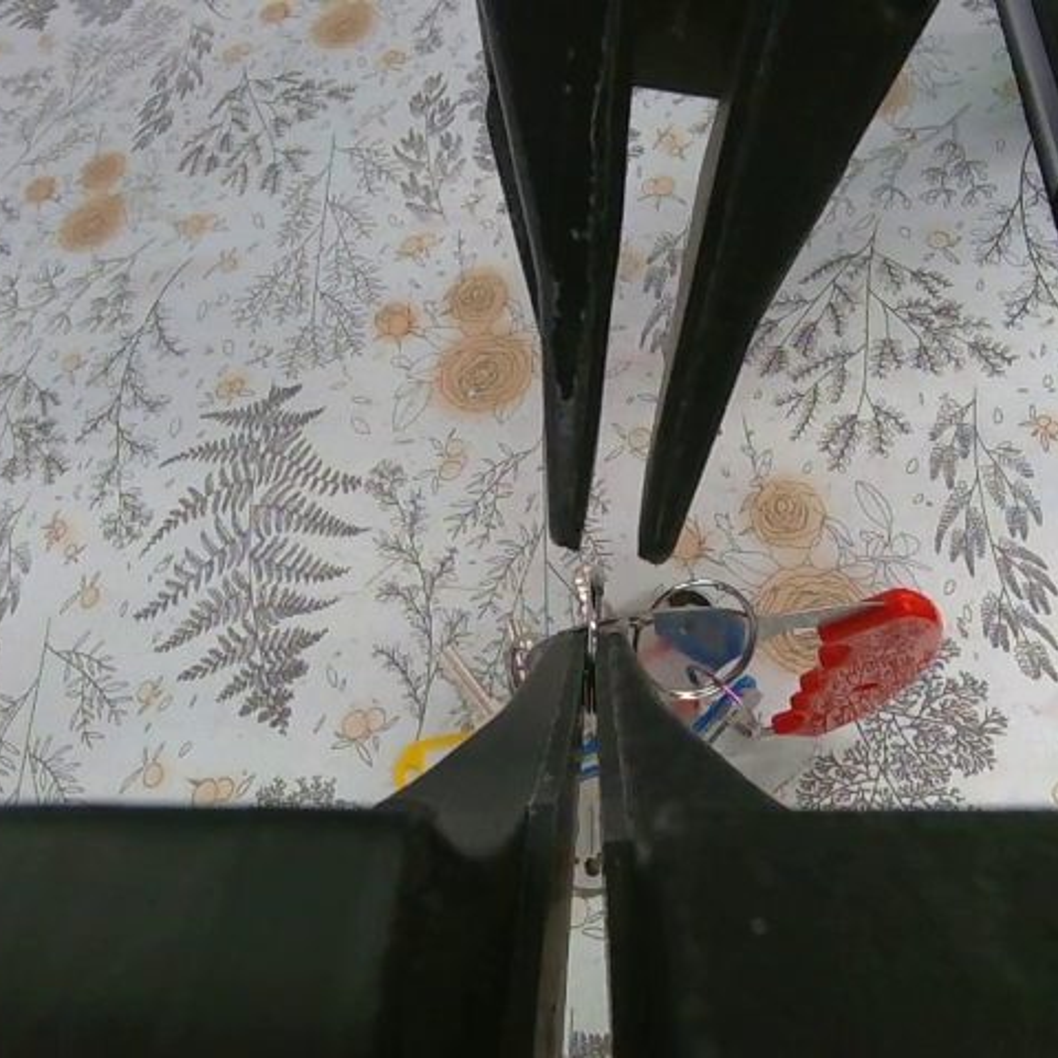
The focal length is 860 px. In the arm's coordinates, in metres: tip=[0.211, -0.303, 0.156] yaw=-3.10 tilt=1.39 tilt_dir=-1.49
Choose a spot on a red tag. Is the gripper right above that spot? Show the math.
Red tag: at (873, 655)
Spot straight below the gripper: (682, 813)
Offset right in the picture ≈ 0.052 m
Offset up in the picture ≈ 0.009 m
Picture right, in the arm's axes = (cos(yaw), sin(yaw)) = (cos(-3.10), sin(-3.10)) = (-0.999, -0.042)
Picture up, in the arm's axes = (-sin(yaw), cos(yaw)) = (0.042, -0.999)
Move = offset right × picture right + offset up × picture up = 0.052 × (-0.999, -0.042) + 0.009 × (0.042, -0.999) = (-0.052, -0.011) m
New position = tip + move = (0.211, -0.303) + (-0.052, -0.011) = (0.159, -0.314) m
Distance to move = √((-0.052)² + (-0.011)²) = 0.053 m
Lined up (within 0.02 m)? 0.053 ≥ 0.02, so no
